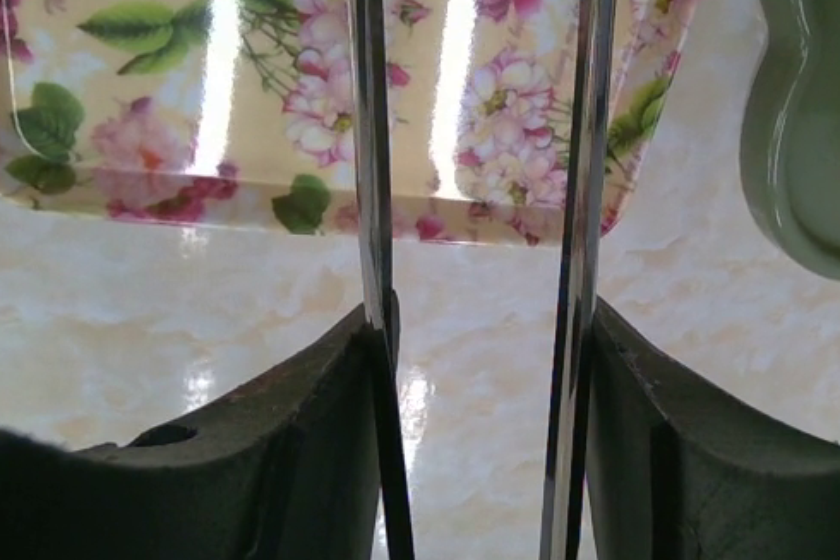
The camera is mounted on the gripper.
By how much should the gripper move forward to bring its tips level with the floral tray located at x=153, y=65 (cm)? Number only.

8.3

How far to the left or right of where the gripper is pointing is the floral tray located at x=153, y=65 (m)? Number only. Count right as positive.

-0.101

